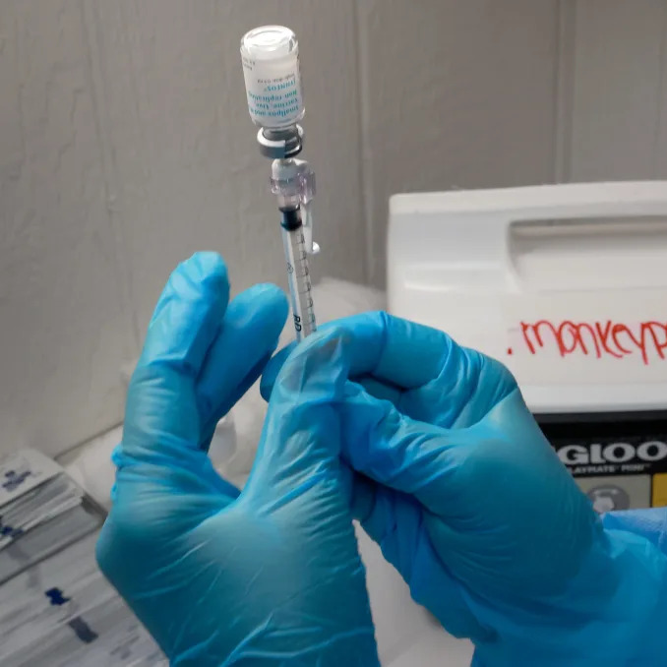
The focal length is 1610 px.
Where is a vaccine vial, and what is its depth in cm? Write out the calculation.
Location: (272, 77)
Edges: (266, 26), (279, 129)
Size in the image = √((279 - 266)² + (129 - 26)²) = 104 px
Actual size ≈ 2.8 cm
Distance from the camera = focal length · actual size / size in the image = 1610 · 2.8 / 104 = 43.3 cm
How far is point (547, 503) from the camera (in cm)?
44.3
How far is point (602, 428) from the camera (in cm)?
57.9
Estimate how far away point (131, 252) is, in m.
0.643
